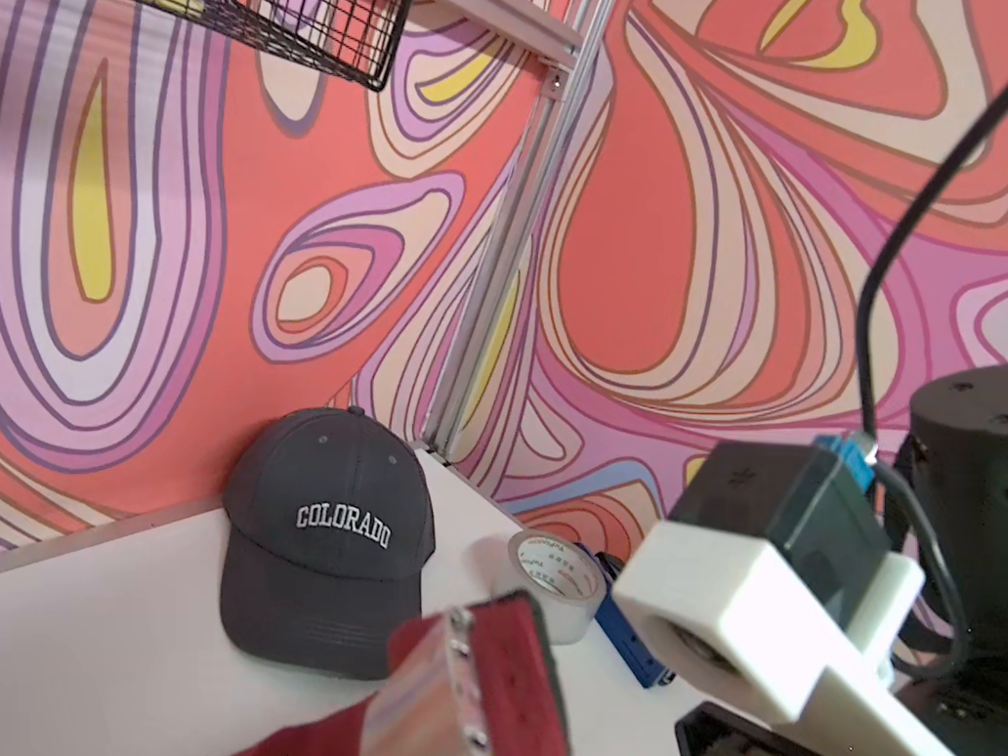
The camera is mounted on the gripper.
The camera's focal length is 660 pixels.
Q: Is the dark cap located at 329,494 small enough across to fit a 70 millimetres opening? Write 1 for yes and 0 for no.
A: 0
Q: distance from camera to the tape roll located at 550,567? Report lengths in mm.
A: Maybe 633 millimetres.
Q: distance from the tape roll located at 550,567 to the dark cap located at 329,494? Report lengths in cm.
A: That's roughly 23.6 centimetres.
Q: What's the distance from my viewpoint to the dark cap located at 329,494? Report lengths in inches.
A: 20.9 inches, roughly.
